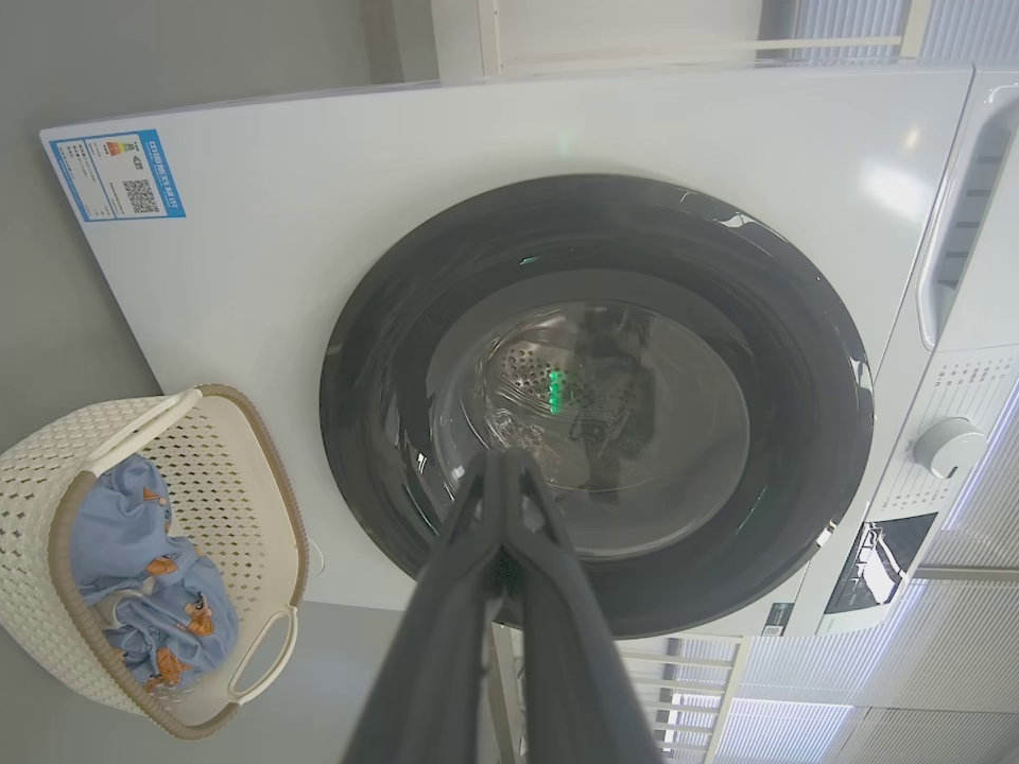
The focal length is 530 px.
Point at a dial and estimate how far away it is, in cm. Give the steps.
Position in the image: (947, 447)
Opposite edges: (927, 469), (972, 424)
Span in the image = √((972 − 927)² + (469 − 424)²) = 64 px
Actual span ≈ 5.1 cm
Depth = focal length × actual span / span in the image = 530 × 5.1 / 64 = 42.2 cm
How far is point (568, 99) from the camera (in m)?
0.340
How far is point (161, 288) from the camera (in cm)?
44.8
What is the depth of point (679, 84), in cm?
32.9
